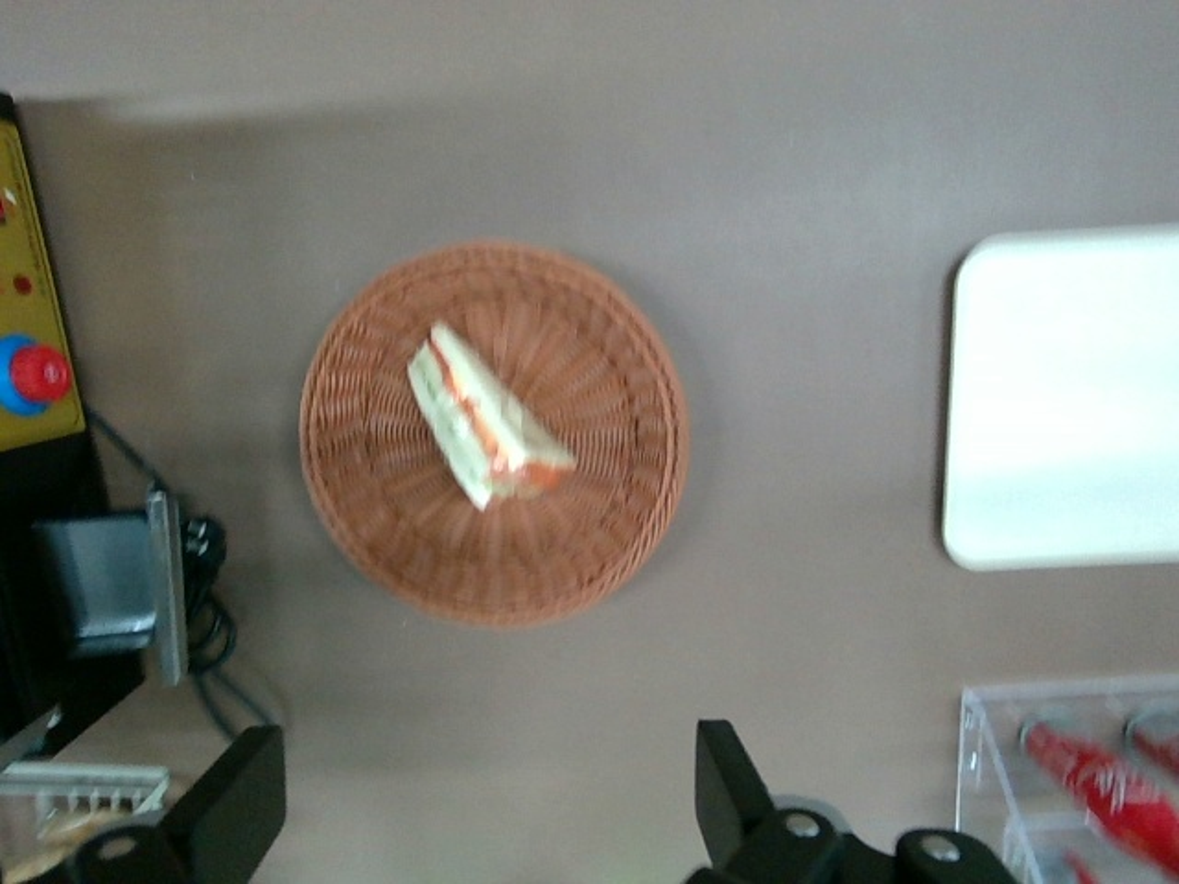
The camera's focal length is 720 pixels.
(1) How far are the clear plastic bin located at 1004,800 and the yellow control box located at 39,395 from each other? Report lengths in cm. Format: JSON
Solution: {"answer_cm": 86.3}
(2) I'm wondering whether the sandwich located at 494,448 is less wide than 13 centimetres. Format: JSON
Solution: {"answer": true}
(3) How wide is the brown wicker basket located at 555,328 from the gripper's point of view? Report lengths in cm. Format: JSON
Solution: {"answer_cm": 29.1}
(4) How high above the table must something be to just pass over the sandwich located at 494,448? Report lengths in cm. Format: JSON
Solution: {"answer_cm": 12.3}
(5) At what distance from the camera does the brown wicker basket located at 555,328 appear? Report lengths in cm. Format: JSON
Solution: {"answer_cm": 56.2}
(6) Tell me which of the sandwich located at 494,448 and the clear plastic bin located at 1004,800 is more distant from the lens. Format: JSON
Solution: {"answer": "clear plastic bin"}
